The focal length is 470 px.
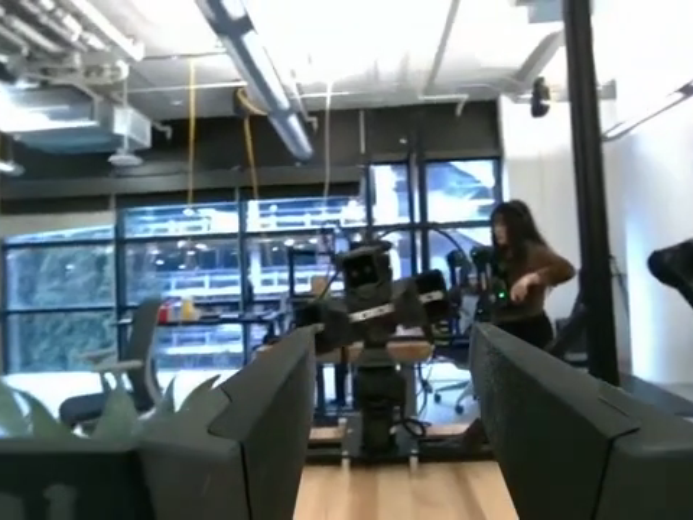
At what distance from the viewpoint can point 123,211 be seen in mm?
4815

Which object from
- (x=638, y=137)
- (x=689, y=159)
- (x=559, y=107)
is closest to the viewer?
(x=689, y=159)

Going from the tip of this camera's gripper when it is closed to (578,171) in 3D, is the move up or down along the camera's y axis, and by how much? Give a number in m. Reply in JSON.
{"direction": "up", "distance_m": 0.165}

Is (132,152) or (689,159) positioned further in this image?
(132,152)

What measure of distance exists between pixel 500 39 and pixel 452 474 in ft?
13.276

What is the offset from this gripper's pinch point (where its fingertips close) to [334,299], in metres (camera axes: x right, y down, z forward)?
(-0.025, 0.027, 0.447)

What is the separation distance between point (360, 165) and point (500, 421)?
15.961 ft

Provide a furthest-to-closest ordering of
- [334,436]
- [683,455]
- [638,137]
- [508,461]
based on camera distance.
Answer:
[638,137]
[334,436]
[508,461]
[683,455]

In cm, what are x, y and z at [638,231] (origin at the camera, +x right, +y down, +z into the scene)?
(255.2, -24.7, 405.8)

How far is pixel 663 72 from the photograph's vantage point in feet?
12.675

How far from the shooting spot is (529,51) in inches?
161.74

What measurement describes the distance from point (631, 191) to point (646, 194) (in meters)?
0.132

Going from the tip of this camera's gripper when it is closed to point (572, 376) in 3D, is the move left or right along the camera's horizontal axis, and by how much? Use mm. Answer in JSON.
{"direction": "right", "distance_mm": 27}

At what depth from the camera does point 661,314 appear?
384.1 centimetres

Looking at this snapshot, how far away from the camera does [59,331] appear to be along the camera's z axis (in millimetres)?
4668

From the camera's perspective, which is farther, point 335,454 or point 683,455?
point 335,454

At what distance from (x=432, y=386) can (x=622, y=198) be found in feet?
8.037

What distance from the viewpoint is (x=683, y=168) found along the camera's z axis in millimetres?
3838

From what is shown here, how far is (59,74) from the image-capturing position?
3597 millimetres

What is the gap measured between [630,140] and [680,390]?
2.171 meters

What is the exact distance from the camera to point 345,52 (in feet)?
12.937

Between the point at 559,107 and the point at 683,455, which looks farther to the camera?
the point at 559,107

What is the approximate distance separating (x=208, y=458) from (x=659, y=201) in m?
4.753

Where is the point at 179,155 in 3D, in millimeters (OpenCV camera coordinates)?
(-1748, -1096, 4893)

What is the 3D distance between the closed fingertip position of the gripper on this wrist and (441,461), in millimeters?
714

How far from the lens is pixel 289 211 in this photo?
15.829 ft

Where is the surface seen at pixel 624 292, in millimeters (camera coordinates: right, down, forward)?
(2455, 287, 4105)
